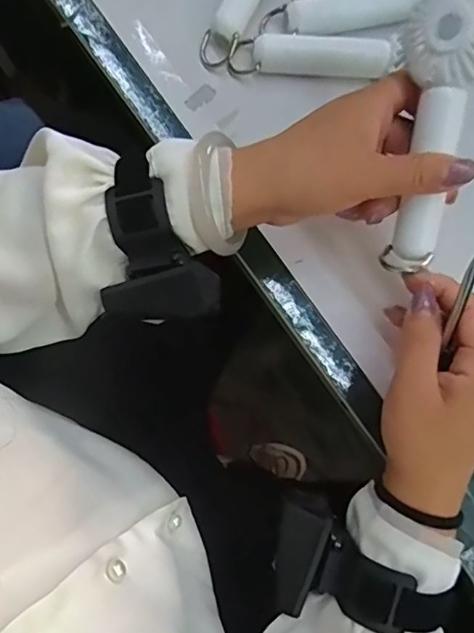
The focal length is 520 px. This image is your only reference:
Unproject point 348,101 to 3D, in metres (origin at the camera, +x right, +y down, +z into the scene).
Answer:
(0.061, -0.118, 0.294)

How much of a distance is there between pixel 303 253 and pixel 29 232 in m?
0.179

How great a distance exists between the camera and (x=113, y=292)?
322 millimetres

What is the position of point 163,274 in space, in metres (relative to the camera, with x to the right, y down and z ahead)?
(-0.044, -0.024, 0.308)

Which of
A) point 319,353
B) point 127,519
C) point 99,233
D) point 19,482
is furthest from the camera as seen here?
point 319,353

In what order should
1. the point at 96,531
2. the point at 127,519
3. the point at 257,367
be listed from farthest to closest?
1. the point at 257,367
2. the point at 127,519
3. the point at 96,531

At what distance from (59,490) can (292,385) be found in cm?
94.8

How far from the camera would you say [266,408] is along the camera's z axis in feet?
3.847

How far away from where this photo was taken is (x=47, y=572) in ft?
0.709

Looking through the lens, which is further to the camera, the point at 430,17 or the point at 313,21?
the point at 313,21

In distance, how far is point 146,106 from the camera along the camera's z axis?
39.0 cm

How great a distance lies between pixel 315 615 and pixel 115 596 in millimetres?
142

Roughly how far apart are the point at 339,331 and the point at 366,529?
0.440 ft

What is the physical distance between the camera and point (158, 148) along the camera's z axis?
0.981 ft

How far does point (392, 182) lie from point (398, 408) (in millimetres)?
123

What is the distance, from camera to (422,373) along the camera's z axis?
28.8 centimetres

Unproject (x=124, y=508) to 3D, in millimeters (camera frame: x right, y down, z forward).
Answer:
(-61, 103, 276)

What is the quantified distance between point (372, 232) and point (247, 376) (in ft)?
2.707

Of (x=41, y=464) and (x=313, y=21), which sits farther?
(x=313, y=21)

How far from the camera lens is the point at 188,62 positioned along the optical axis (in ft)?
1.306

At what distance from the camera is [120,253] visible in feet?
1.047

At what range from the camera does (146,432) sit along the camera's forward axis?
0.535 meters

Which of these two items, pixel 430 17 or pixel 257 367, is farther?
pixel 257 367
